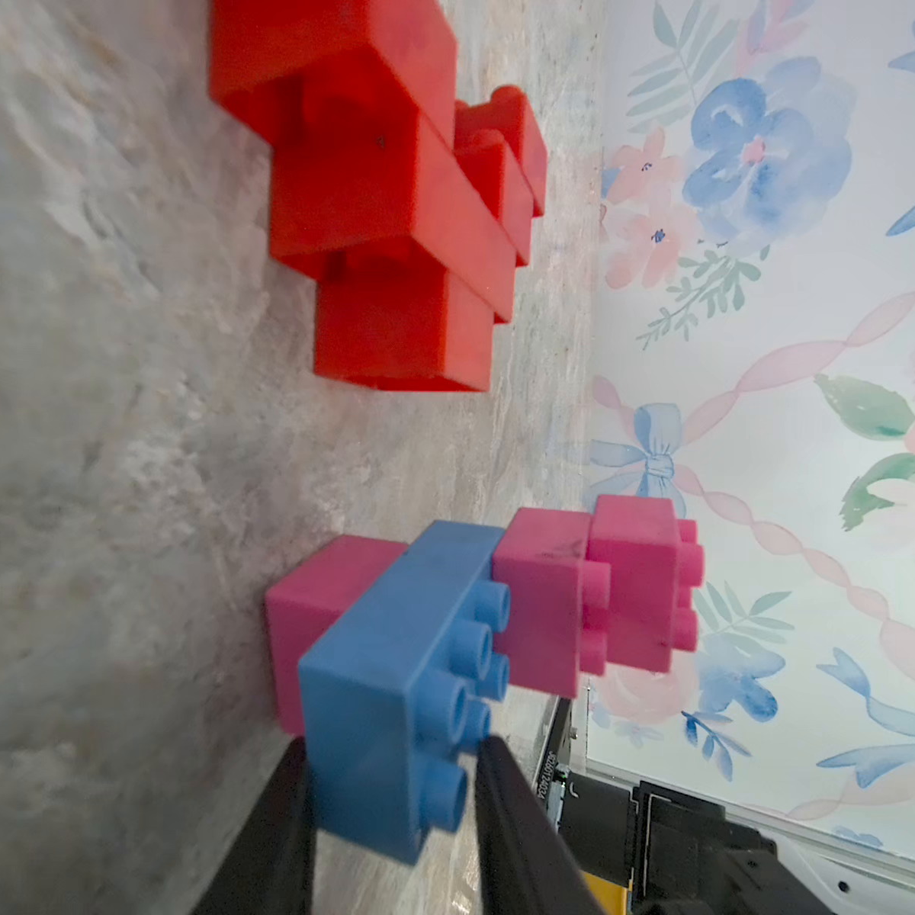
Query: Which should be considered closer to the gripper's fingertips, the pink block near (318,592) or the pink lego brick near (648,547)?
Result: The pink block.
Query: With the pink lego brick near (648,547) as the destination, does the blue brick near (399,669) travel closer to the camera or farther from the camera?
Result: Farther.
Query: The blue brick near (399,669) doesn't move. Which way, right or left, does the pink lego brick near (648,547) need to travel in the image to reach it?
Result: Left.
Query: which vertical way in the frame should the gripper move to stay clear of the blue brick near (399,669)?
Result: Down.
